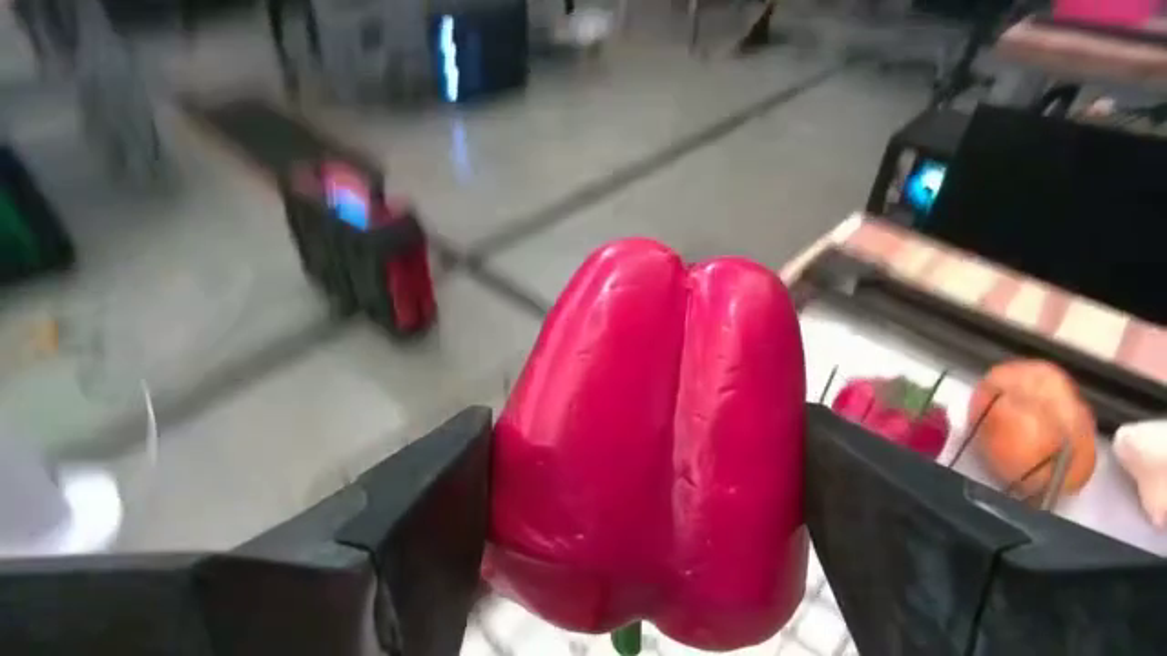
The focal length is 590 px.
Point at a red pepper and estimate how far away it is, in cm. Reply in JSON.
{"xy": [646, 498], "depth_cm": 9.4}
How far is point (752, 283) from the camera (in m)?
0.102
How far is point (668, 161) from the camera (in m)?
2.736
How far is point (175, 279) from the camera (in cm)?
198.9
